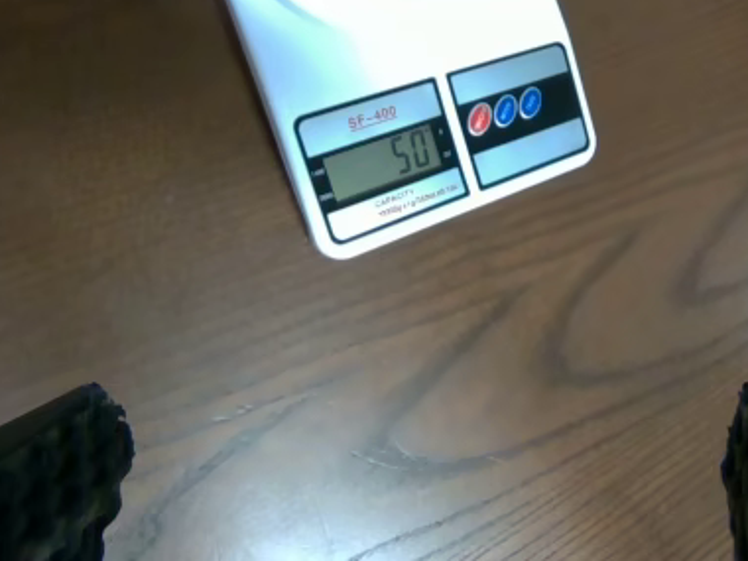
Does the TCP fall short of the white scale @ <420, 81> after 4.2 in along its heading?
Yep.

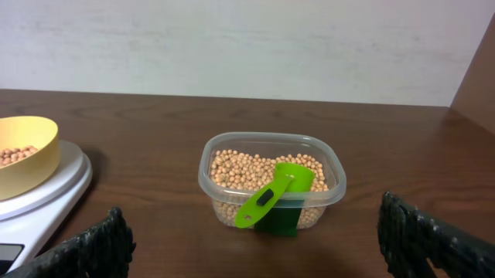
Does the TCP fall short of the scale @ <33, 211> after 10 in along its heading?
Nope.

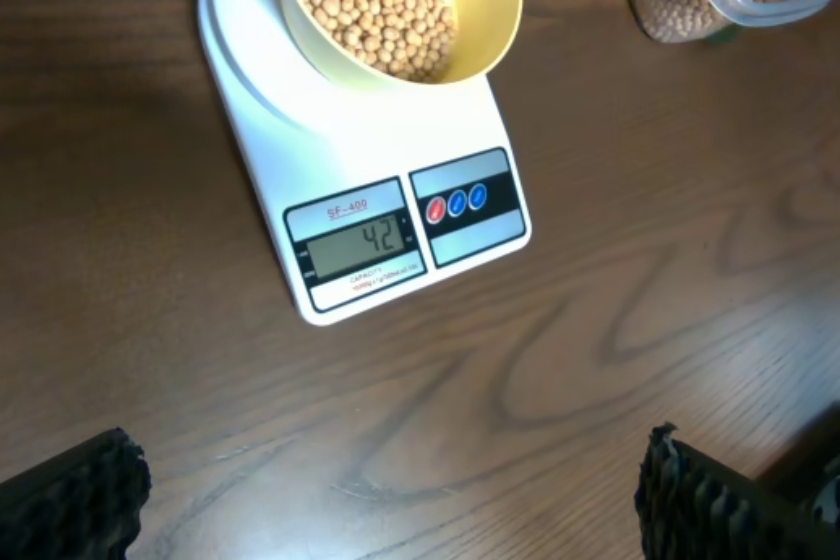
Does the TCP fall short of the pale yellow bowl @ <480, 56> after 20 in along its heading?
Nope.

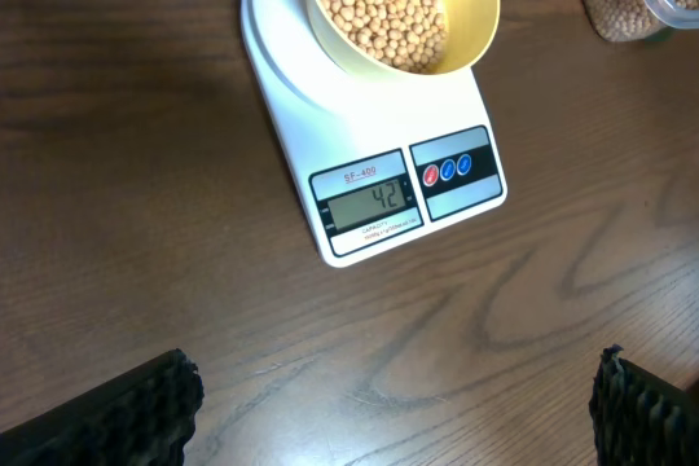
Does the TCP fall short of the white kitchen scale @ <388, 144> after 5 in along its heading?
Yep.

